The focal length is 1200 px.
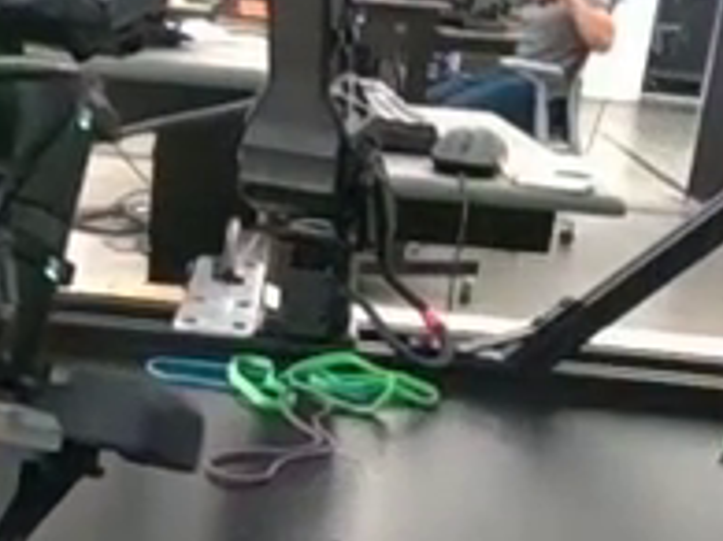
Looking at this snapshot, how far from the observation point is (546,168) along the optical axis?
1.241m

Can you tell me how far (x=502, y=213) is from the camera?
1.154m

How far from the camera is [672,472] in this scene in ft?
2.189

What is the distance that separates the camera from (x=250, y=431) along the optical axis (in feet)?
2.130

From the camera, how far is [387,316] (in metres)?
0.806

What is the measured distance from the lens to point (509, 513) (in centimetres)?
58.7

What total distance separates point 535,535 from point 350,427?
0.144 meters

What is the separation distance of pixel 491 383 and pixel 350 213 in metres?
0.145

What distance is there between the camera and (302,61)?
69.3 cm

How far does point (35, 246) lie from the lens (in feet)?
1.463

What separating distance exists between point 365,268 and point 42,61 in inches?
17.40

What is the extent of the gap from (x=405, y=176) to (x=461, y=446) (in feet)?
1.617

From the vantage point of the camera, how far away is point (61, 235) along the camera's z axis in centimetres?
46.0

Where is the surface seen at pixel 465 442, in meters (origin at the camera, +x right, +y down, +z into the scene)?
(0.056, 0.097, 0.671)

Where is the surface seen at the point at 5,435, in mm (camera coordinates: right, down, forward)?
(-125, 57, 407)

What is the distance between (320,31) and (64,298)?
0.256 m

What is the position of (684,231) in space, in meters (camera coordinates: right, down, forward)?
(0.190, -0.021, 0.751)
